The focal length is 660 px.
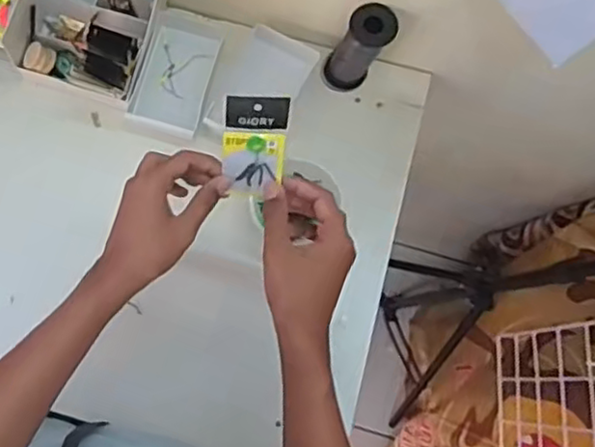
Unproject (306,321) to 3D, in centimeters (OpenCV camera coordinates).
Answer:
(0.4, 7.5, 53.1)

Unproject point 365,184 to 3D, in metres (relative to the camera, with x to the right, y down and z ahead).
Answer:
(0.073, -0.045, 0.795)

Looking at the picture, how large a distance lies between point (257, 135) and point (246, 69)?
0.258m

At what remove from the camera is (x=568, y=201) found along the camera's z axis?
3.706ft

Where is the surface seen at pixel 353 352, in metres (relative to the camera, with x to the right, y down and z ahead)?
(0.056, 0.141, 0.764)

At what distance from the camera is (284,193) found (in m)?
0.555

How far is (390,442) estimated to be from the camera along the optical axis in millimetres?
1413

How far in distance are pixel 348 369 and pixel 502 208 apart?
1.775 ft

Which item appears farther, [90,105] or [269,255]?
[90,105]

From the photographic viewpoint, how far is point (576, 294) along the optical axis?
105.3 centimetres

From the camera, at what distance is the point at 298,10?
2.509 feet

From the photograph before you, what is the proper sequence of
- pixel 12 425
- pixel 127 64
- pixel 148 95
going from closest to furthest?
1. pixel 12 425
2. pixel 127 64
3. pixel 148 95

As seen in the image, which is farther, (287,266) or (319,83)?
(319,83)

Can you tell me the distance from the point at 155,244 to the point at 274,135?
129 mm

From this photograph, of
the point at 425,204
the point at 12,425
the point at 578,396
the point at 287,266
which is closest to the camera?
the point at 12,425

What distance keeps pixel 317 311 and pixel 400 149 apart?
328 mm

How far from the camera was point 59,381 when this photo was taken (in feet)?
1.576

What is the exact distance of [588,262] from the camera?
0.841 metres

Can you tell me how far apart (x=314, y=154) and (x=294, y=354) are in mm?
321

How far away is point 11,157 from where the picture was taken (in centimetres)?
71.5

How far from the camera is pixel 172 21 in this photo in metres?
0.778

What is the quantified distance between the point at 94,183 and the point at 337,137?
29.0 centimetres
